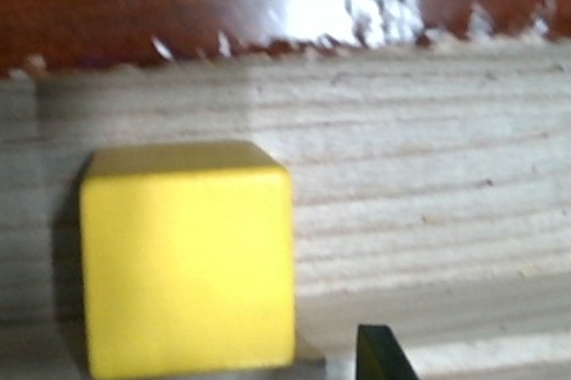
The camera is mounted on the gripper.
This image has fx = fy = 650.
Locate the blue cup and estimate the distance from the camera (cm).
Not in this picture

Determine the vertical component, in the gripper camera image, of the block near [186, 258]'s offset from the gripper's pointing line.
2.4 cm up

